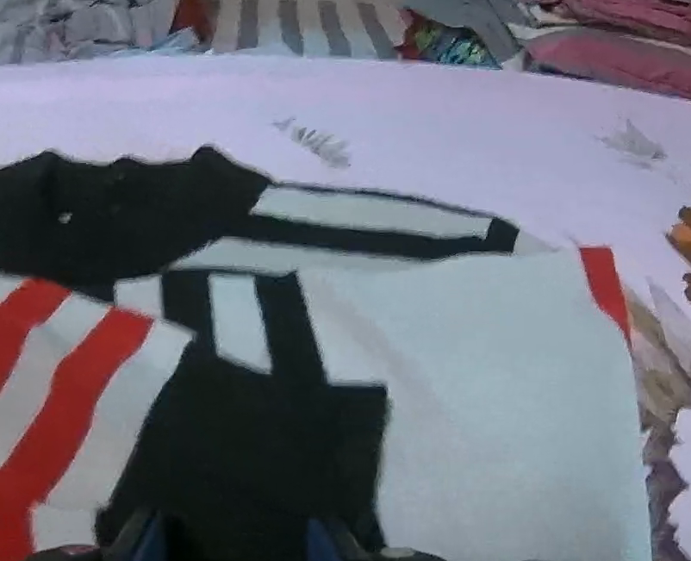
Is it more than 0.09 m from the camera to the point at [121, 361]? Yes
How far into the scene is the point at [558, 420], counting from the camera? Give it in m. Approx. 0.207 m
Is the point at [386, 272] located more distant from the camera compared to the point at [416, 524]? Yes
How far from the camera would you say the point at [494, 421] is? Give it in m. Approx. 0.204 m
How far from the camera would you say the point at [1, 514] is? Give it in m. Approx. 0.152 m
